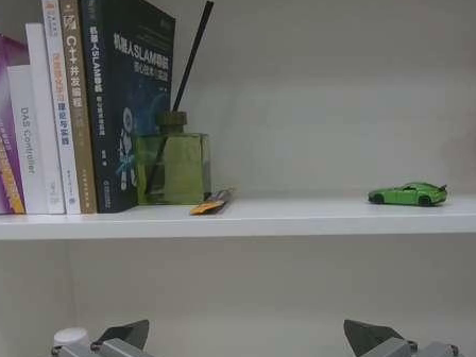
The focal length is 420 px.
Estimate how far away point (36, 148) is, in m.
0.48
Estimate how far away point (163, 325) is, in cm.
71.0
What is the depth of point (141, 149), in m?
0.53
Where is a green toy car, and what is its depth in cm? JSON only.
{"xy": [407, 194], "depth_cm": 45.5}
